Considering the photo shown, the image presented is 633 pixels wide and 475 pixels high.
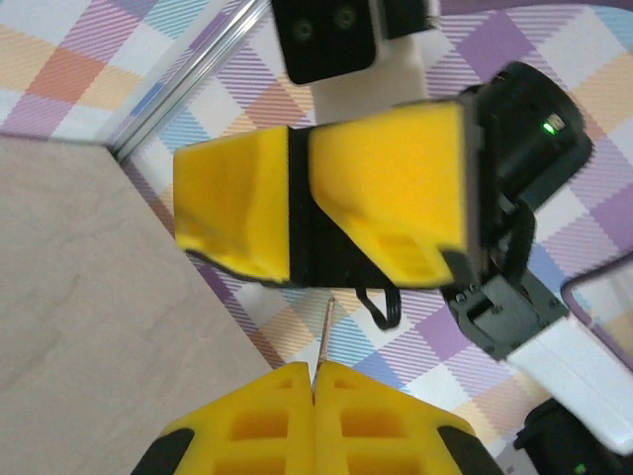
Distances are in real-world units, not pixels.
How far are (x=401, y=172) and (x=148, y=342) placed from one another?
21.47 inches

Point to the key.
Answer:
[327,325]

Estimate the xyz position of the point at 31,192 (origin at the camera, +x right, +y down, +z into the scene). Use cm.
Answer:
(-39.7, -6.6, 54.5)

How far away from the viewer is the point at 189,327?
63.0cm

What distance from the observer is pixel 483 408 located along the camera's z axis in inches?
28.69

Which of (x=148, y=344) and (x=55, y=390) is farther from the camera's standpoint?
(x=148, y=344)

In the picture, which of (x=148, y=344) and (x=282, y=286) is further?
(x=148, y=344)

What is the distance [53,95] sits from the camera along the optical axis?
1.915ft

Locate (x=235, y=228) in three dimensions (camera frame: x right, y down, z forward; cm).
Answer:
(-2.1, -0.3, 11.1)

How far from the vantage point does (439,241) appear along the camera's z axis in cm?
8.6

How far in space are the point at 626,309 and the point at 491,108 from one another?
0.64 m

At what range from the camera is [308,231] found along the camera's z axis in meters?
0.15

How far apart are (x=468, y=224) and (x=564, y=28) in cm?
70.8

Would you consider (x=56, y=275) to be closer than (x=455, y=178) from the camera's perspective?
No

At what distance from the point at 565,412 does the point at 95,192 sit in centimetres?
71.8

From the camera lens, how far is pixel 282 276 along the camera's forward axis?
5.22 inches

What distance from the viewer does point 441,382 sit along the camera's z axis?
74.0 cm

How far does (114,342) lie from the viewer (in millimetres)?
498
